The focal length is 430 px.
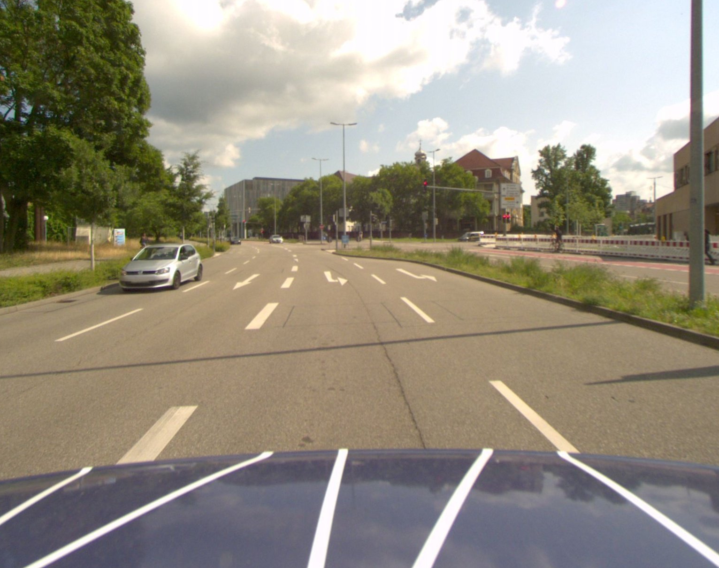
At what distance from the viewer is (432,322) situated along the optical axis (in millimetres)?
8102

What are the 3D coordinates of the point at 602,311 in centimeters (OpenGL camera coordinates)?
(430, -47, -790)

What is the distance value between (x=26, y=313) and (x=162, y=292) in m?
3.82

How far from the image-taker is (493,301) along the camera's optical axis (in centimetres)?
1029

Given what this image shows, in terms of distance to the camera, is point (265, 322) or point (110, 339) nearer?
point (110, 339)

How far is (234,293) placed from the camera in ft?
41.6

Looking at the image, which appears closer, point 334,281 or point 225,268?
point 334,281

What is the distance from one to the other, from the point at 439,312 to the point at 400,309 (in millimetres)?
953

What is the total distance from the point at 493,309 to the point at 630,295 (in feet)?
11.3

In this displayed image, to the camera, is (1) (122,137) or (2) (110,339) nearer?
(2) (110,339)

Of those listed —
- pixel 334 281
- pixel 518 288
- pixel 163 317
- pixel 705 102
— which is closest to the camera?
pixel 705 102

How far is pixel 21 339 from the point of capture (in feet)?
25.2

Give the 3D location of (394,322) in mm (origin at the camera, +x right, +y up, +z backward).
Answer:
(639, -688, -8240)

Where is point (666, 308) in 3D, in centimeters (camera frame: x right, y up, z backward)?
(543, -39, -793)

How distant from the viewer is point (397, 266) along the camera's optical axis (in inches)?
805

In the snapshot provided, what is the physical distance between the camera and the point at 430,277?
1591 cm

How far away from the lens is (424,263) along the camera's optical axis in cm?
2072

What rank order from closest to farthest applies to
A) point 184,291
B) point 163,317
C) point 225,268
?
point 163,317 → point 184,291 → point 225,268

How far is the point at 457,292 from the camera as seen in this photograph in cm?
1193

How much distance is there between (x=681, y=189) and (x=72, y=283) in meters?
38.9

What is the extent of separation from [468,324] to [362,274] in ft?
31.4

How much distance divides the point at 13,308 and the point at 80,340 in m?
4.28

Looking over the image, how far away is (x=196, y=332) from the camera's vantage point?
25.4 feet
